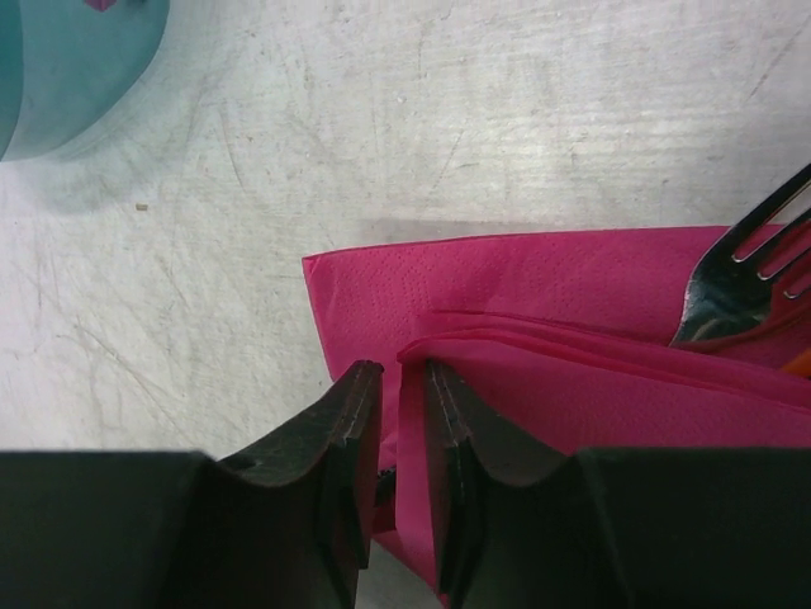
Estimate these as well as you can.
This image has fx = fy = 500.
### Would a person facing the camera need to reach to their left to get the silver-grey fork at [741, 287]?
yes

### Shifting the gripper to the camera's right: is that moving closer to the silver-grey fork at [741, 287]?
yes

